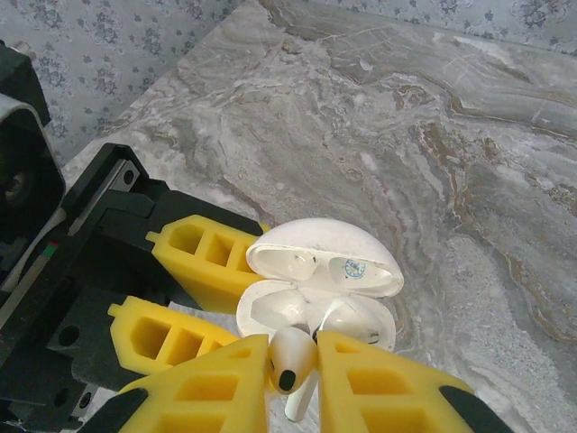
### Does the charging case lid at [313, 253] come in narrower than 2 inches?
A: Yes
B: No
A

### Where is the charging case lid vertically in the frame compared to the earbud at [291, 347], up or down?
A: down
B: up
B

